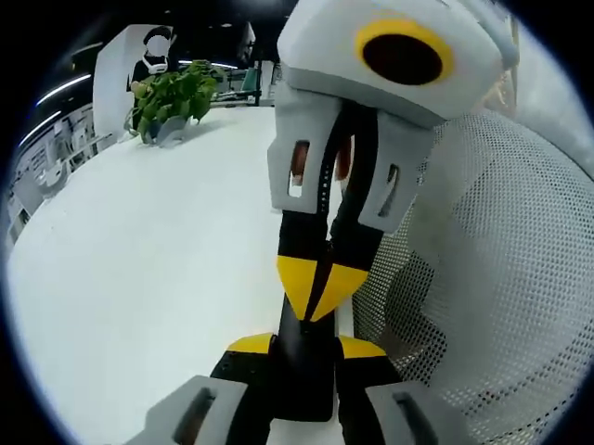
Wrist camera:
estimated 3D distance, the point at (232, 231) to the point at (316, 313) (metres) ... 0.131
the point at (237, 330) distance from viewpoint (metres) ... 0.125
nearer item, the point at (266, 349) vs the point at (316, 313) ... point at (266, 349)
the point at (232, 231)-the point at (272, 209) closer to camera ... point at (232, 231)
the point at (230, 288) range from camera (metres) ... 0.149
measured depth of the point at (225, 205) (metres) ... 0.232
